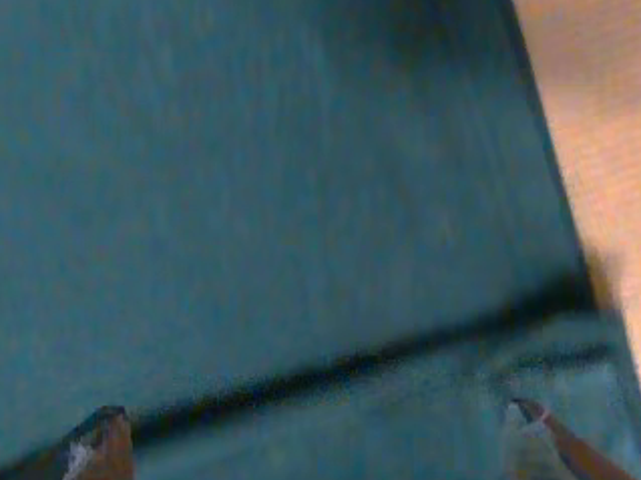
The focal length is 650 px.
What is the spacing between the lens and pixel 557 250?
8.70 inches

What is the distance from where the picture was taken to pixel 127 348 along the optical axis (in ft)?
0.82

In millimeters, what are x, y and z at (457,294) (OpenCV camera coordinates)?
(47, 19, 228)

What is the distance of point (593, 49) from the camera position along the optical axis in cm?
21.3

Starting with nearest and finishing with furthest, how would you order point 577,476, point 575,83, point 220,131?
point 577,476
point 575,83
point 220,131

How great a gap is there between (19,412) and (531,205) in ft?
0.69

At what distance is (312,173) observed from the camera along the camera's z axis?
0.23 m

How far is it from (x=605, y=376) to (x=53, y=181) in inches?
8.33

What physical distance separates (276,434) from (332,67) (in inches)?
5.31

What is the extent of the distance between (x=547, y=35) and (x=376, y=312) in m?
0.11

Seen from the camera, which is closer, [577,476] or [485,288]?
[577,476]

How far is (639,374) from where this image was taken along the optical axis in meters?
0.22

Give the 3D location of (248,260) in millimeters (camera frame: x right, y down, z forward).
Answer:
(-26, 7, 238)

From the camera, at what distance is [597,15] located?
212 mm

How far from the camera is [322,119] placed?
0.753 feet

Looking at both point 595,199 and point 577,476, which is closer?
point 577,476

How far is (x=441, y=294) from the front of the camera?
8.99 inches

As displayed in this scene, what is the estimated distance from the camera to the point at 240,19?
0.757 feet

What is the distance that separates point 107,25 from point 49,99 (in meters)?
0.04

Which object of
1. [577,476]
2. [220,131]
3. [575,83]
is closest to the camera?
[577,476]

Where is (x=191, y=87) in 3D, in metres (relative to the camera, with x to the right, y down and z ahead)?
(-0.047, -0.056, 0.236)

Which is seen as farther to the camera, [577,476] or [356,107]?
[356,107]
